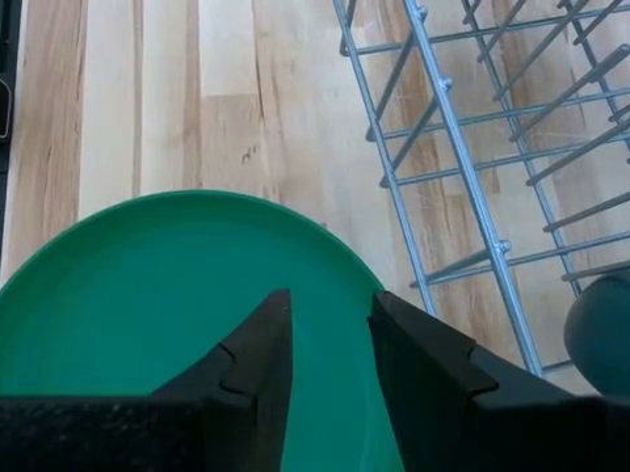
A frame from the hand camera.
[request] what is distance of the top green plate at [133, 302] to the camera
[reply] approx. 25.8 cm
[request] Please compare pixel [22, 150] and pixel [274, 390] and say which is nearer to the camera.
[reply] pixel [274, 390]
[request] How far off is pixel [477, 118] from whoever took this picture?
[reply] approx. 31.8 cm
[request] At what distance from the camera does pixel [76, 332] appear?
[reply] approx. 24.6 cm
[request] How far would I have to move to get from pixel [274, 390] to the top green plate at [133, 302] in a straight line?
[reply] approx. 21.2 cm
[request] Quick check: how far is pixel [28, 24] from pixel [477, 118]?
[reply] approx. 35.3 cm
